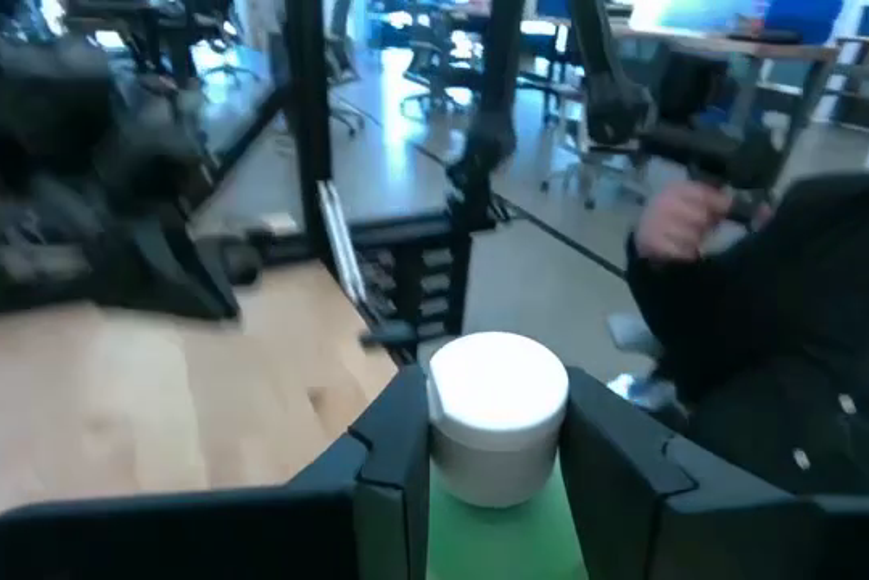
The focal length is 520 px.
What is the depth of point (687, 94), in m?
0.611
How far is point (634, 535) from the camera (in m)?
0.065
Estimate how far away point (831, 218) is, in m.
0.644
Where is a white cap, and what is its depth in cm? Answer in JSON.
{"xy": [498, 376], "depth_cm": 9.5}
